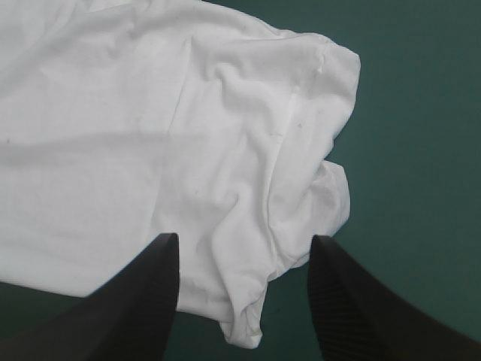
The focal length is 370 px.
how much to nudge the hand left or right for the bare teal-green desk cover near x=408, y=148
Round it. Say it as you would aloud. Right by fifteen centimetres
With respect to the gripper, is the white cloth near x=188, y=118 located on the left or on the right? Left
